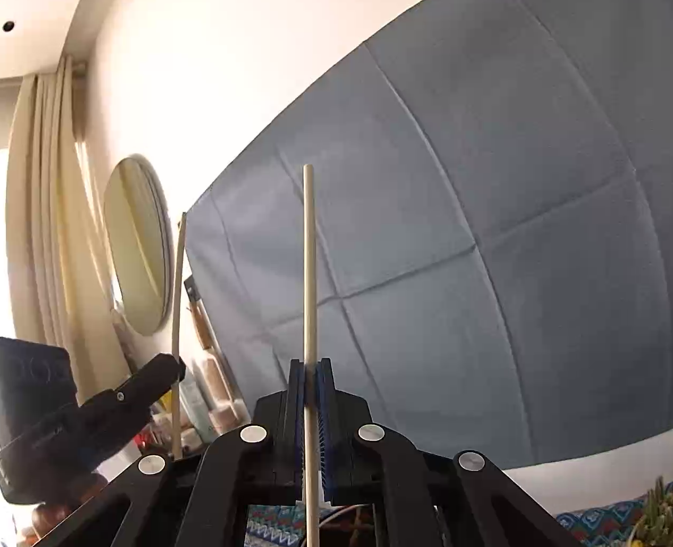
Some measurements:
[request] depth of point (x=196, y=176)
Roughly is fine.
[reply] 64 cm
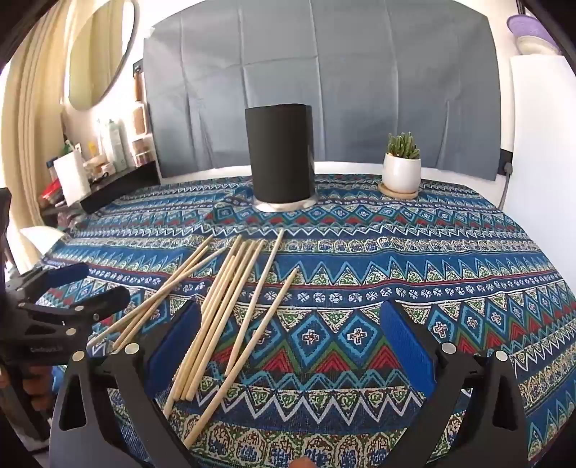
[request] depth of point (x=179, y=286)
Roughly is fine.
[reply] 21 cm
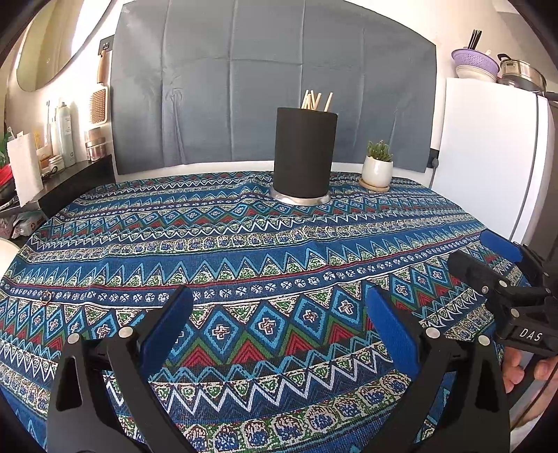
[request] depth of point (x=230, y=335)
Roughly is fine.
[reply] 15 cm
